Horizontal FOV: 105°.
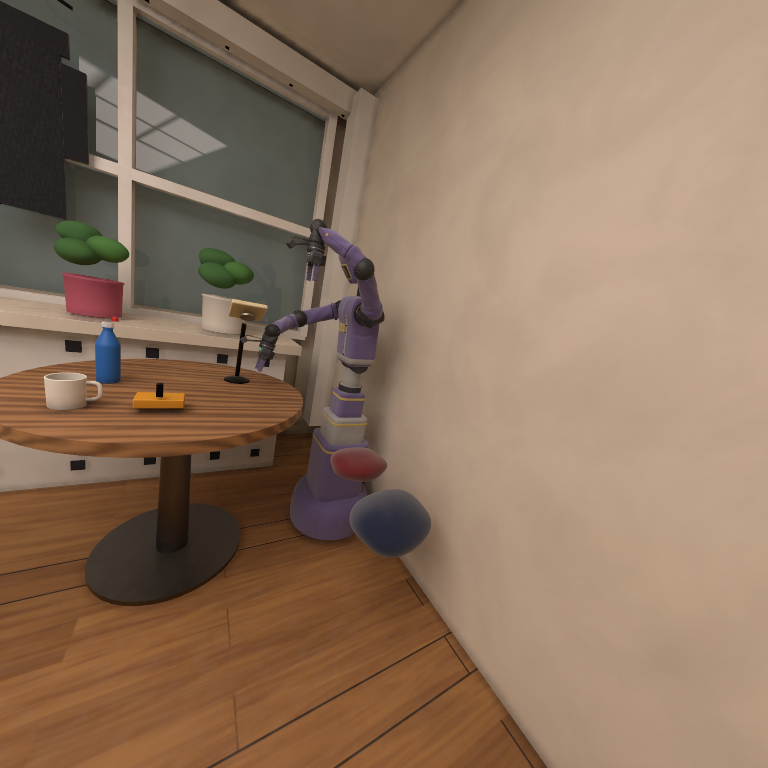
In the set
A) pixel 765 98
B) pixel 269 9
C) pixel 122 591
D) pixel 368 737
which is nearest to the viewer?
pixel 765 98

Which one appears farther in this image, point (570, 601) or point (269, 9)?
point (269, 9)

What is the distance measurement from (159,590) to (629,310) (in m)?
1.834

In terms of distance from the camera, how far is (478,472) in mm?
1150

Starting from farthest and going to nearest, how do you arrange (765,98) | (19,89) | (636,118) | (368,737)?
(19,89)
(368,737)
(636,118)
(765,98)

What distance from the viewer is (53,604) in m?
1.034

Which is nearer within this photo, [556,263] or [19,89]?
[556,263]

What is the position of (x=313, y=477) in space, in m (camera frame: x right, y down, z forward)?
(-0.384, 0.509, 1.604)

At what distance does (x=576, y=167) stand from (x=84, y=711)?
2.103 metres

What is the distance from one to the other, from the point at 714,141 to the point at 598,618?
1.192 metres

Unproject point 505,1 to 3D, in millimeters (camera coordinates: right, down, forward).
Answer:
(475, -1497, 1153)

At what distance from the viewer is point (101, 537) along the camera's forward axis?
1318mm

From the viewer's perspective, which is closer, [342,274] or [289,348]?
[289,348]

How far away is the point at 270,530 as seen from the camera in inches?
61.02

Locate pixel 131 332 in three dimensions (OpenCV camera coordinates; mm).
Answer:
(-1245, -254, 1452)

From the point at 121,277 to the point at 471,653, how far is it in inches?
103.52

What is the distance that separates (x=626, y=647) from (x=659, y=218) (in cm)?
107.6

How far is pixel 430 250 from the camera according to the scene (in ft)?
4.789

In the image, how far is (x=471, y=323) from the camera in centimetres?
121.7

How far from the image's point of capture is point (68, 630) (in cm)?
97.2

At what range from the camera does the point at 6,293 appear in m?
1.568

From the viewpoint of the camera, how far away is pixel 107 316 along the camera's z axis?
1.487 m

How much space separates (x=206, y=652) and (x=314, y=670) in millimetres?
367
